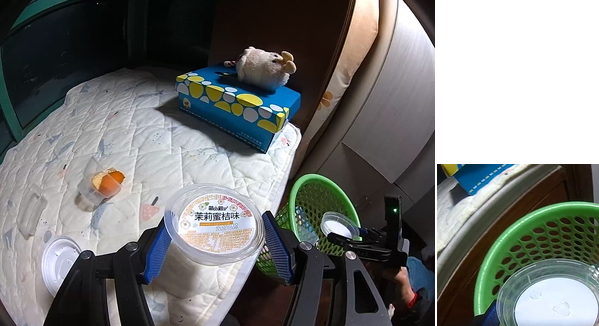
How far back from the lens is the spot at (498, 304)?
0.106 m

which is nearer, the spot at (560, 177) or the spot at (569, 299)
The spot at (569, 299)

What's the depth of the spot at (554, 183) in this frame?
0.256 m

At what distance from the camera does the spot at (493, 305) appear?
0.105 m

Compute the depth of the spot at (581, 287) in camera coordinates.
0.102 m

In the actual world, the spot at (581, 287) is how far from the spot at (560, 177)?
0.241 m

